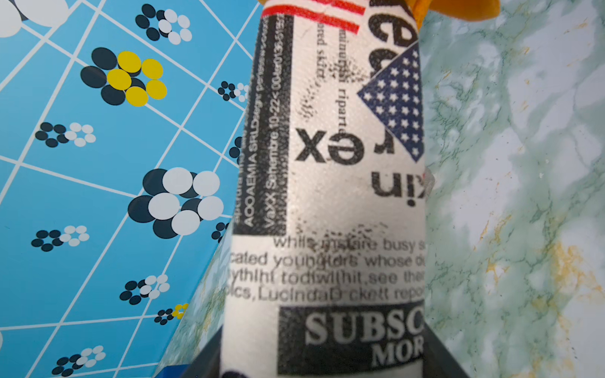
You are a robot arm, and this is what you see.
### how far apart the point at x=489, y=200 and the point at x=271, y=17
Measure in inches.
10in.

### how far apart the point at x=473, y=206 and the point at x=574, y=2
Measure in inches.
9in.

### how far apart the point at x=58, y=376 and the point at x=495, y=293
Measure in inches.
30in.

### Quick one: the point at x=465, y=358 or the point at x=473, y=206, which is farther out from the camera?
The point at x=473, y=206.

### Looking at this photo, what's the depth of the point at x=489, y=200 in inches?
9in.

